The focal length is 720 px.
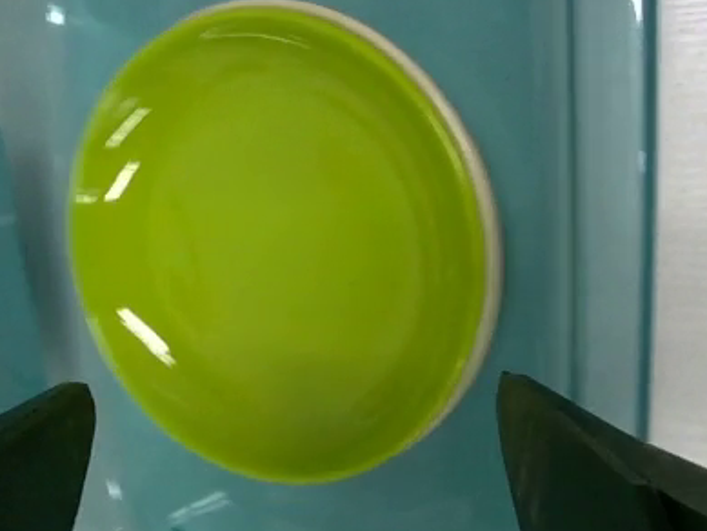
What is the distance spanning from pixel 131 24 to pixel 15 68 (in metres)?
0.067

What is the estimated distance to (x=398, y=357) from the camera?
22.1 cm

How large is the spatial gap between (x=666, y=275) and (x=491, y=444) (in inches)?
3.00

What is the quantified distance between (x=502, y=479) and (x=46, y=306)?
20.3 cm

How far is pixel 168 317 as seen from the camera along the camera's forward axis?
250 mm

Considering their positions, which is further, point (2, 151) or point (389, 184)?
point (2, 151)

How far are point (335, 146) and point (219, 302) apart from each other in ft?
0.225

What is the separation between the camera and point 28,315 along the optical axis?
0.922ft

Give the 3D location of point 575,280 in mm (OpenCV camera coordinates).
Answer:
(65, 5, 215)

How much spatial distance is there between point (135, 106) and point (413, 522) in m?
0.172

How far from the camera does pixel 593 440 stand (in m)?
0.103

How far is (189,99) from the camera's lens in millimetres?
232

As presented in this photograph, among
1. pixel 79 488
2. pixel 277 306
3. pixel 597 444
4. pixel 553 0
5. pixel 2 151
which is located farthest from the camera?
pixel 2 151

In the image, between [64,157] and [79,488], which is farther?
[64,157]

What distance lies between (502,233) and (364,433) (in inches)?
2.96

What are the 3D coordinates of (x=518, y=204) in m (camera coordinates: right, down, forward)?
(0.049, -0.018, 0.218)

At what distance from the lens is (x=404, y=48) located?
224 mm

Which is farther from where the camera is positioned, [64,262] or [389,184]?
[64,262]

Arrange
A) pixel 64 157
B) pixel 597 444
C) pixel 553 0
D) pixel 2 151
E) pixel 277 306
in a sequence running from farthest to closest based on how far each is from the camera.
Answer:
pixel 64 157
pixel 2 151
pixel 277 306
pixel 553 0
pixel 597 444

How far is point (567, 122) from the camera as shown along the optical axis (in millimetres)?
208

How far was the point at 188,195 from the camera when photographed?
0.796ft

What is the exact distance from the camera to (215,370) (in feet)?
0.814

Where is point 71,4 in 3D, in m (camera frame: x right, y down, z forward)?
(-0.110, -0.101, 0.278)
